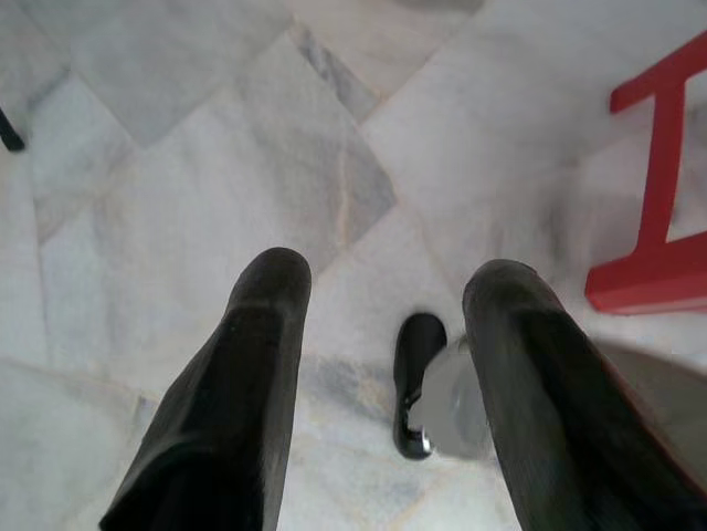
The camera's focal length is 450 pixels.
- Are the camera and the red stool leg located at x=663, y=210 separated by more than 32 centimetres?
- Yes
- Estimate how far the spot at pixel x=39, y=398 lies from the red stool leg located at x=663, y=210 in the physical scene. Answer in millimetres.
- 896 millimetres
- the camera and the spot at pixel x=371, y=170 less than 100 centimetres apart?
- Yes
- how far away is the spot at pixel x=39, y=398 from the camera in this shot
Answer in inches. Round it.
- 27 inches
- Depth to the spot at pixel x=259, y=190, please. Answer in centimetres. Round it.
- 69 centimetres
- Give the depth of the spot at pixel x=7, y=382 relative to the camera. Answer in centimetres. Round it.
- 68 centimetres
